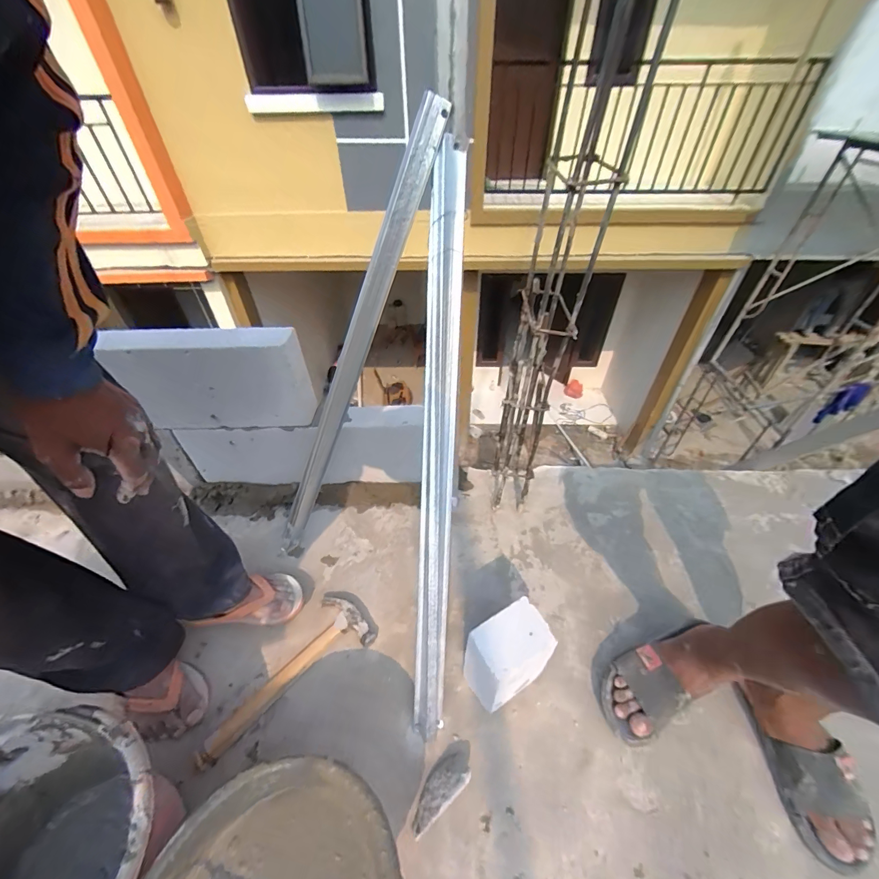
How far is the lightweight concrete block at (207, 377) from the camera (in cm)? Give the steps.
Edges: (106, 369), (307, 366)
Physical size ≈ 42.3 cm
Size in the image = sqrt((307 - 106)^2 + (369 - 366)^2) = 201 px
Focal length ≈ 380 px
Distance = focal length * physical size / size in the image = 380 * 42.3 / 201 = 80.0 cm
